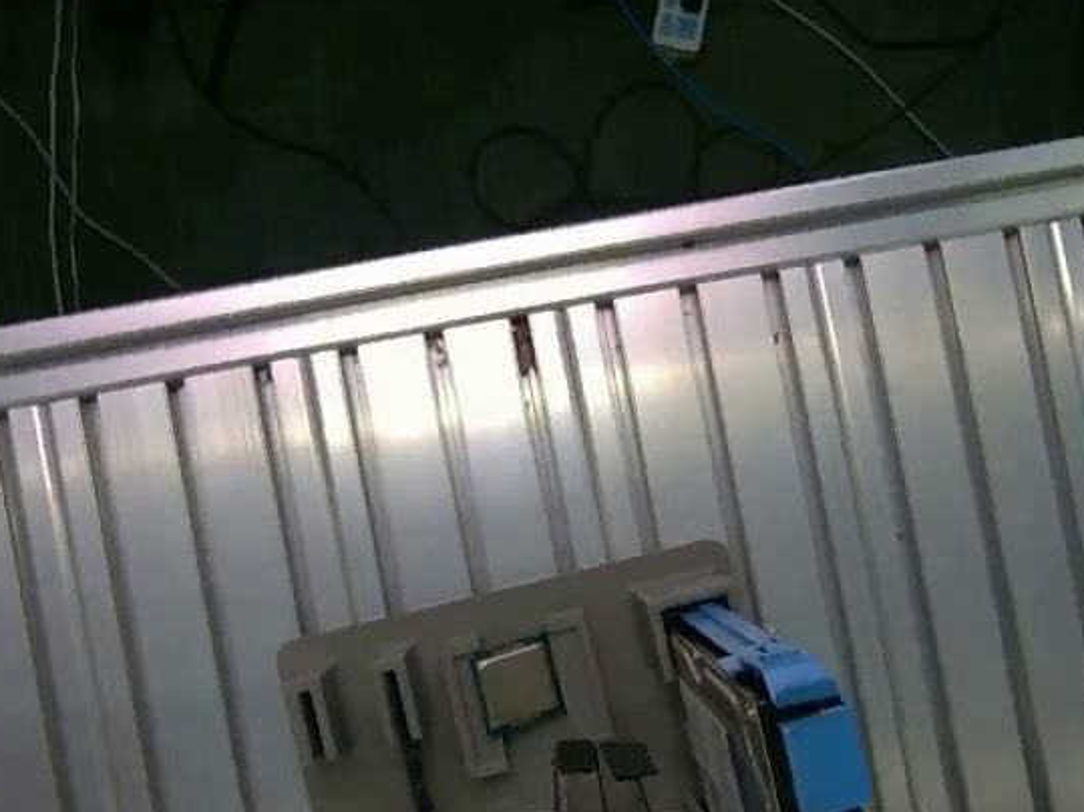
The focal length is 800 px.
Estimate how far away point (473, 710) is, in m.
0.345
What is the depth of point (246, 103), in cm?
119.5
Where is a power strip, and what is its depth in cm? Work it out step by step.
Location: (682, 43)
Edge pixels: (656, 11), (705, 20)
Size in pixels = sqrt((705 - 656)^2 + (20 - 11)^2) = 50 px
Actual size ≈ 7.8 cm
Distance = focal length * actual size / size in pixels = 800 * 7.8 / 50 = 124.8 cm
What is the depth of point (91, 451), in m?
0.361
